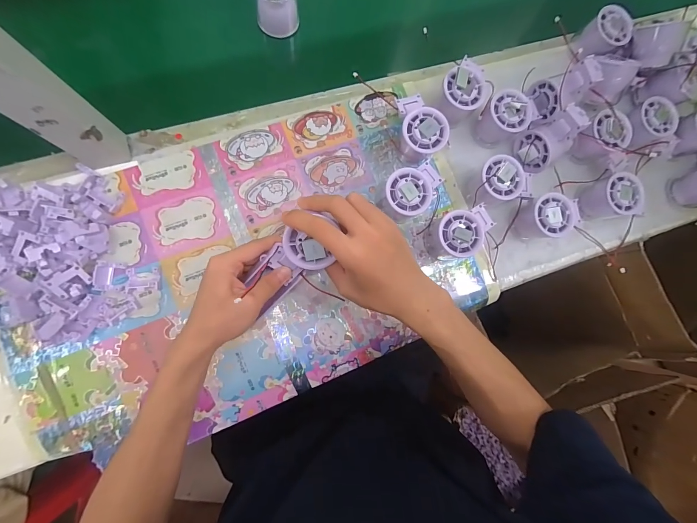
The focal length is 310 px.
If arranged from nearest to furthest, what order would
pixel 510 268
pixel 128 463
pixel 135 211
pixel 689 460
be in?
pixel 128 463, pixel 135 211, pixel 510 268, pixel 689 460

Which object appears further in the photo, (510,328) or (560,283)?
(510,328)

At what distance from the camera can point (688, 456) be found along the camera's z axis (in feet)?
2.19

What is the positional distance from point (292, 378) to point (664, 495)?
0.91 metres

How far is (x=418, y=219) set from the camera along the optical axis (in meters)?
0.43

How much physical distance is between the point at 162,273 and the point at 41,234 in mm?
125

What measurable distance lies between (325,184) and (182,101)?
0.41 m

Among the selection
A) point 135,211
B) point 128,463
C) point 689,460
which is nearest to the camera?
point 128,463

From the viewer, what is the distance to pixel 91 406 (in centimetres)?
35.6

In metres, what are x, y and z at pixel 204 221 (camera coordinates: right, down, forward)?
(-0.181, -0.050, 0.389)

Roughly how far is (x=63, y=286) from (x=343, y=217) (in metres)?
0.31

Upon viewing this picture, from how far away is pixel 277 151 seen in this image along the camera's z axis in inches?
16.17

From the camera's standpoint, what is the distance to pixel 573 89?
0.41 m

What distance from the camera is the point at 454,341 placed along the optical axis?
11.53 inches

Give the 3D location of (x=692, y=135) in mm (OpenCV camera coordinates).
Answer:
(492, -180, 445)

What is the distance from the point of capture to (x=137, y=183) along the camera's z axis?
378 millimetres

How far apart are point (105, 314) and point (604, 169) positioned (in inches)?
26.94

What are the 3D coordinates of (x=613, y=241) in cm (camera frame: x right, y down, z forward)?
(40.1, -3.0, 47.0)

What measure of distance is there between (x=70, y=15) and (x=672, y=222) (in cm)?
95.3

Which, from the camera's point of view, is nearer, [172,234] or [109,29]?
[172,234]

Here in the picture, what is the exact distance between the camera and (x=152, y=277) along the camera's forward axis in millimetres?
377

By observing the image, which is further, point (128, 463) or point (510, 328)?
point (510, 328)

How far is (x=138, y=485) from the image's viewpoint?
0.897ft
